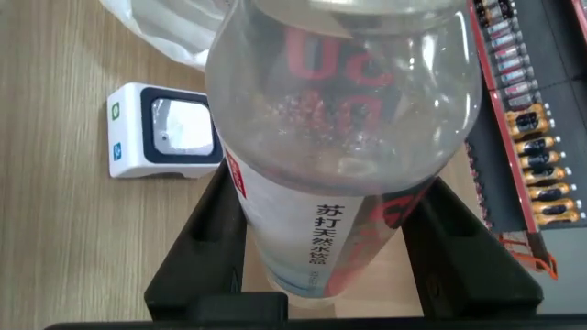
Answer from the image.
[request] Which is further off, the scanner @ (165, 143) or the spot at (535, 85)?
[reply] the spot at (535, 85)
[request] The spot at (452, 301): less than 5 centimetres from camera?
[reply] nope
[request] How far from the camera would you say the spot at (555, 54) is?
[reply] around 161.4 centimetres
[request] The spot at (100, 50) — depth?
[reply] around 34.4 centimetres
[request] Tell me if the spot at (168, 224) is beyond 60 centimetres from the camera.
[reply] nope
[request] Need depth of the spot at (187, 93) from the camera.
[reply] around 35.0 centimetres
